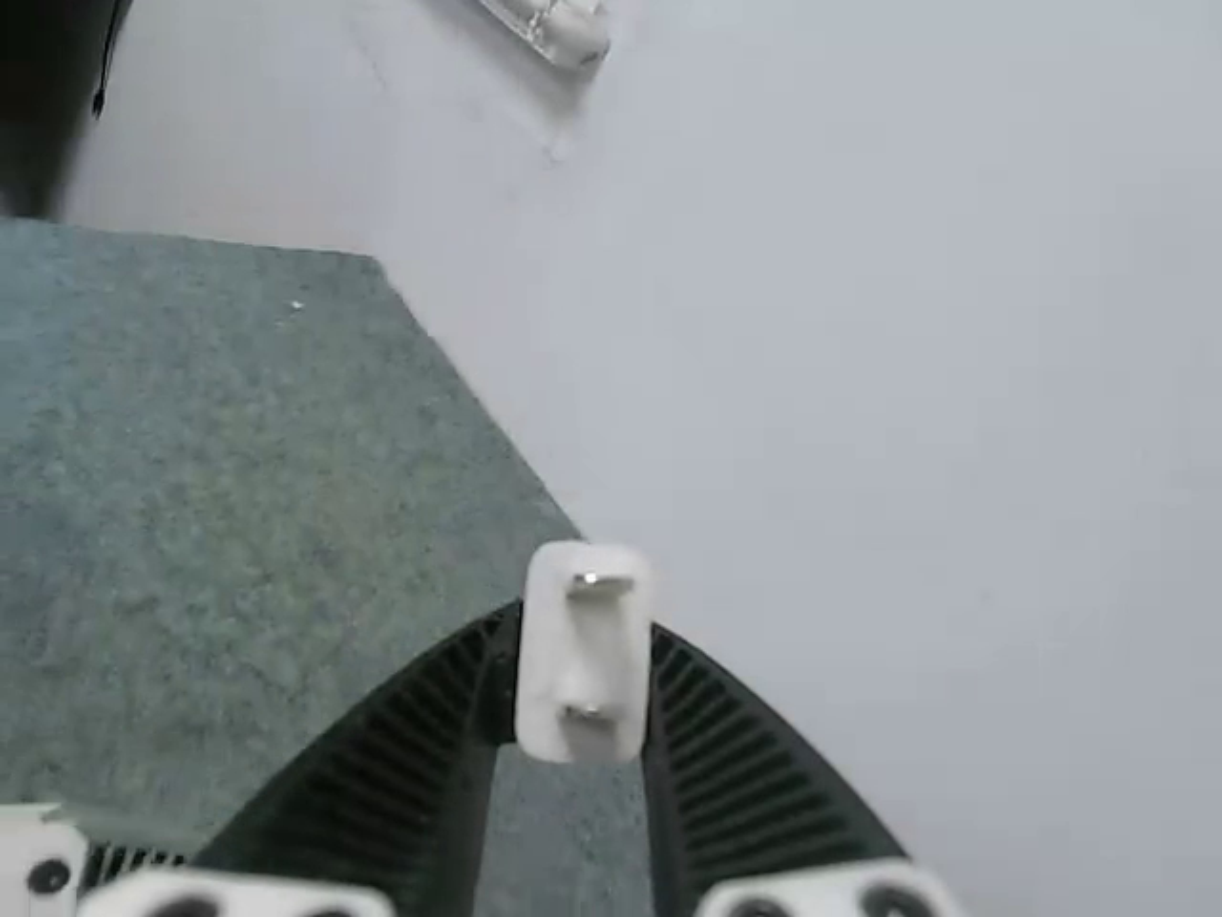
Question: At what distance from the camera does the white plug appear?
Answer: 4.8 in

Question: What gripper opening do I need for the white plug?
Answer: 0.7 in

Question: Check the length of the white plug.
Answer: 1.2 in

